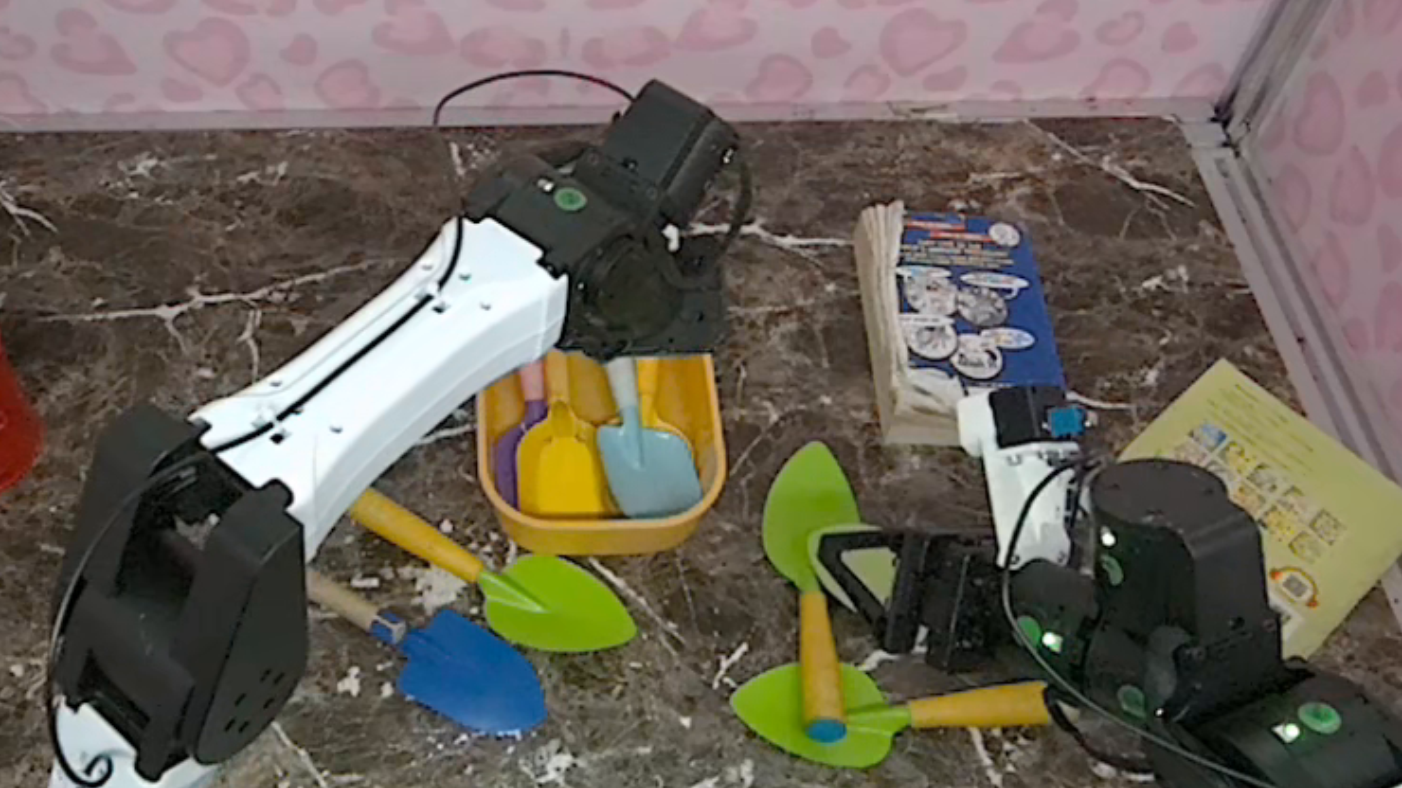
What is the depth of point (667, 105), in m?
0.727
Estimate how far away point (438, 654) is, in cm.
92.2
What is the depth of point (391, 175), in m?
1.202
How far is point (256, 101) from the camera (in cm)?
127.3
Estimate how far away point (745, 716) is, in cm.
87.7
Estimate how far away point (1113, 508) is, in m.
0.627
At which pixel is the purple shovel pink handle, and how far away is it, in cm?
(508, 449), 100.6 cm
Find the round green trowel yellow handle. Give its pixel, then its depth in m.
(775, 701), 0.894 m
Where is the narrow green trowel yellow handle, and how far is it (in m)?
(813, 495), 0.987 m
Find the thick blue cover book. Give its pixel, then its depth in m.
(957, 307), 1.072 m
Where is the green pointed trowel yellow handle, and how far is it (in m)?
(535, 599), 0.946 m
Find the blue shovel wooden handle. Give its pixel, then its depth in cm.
(459, 665), 91.8 cm
